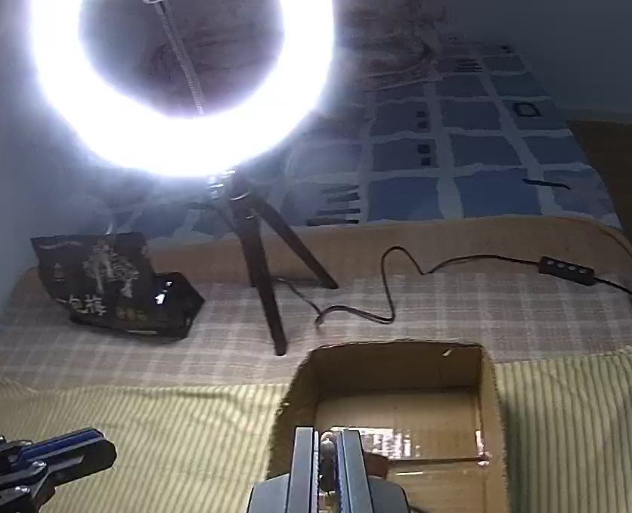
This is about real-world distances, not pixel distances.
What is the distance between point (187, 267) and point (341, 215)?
0.799ft

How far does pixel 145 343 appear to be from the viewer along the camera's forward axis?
0.559 meters

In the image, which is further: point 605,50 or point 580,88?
point 580,88

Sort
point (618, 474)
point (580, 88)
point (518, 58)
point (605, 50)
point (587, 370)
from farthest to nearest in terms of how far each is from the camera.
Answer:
point (580, 88), point (605, 50), point (518, 58), point (587, 370), point (618, 474)

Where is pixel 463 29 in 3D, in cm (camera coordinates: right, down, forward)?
(49.6, -79.3, 140.9)

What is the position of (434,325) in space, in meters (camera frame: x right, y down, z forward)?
(0.127, 0.072, 0.484)

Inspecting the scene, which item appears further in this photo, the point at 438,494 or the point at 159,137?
the point at 159,137

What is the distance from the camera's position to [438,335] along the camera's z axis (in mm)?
472

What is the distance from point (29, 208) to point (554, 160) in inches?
38.09

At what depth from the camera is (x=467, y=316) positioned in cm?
48.1

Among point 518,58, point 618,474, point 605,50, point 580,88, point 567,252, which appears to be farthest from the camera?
point 580,88

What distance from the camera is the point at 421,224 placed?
0.627m

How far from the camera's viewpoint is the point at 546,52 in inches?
54.58

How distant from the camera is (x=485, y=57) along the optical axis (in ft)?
4.051

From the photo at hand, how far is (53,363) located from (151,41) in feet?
3.074

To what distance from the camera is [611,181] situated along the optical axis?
1182 millimetres

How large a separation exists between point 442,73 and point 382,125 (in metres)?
0.363

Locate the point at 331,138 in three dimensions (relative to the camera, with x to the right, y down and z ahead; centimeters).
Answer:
(3.1, -24.4, 93.9)

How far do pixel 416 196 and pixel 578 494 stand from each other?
1.657 feet

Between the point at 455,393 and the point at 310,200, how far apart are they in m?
0.443

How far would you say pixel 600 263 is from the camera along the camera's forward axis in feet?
1.643

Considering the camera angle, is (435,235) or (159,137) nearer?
(159,137)

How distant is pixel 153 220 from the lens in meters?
0.840
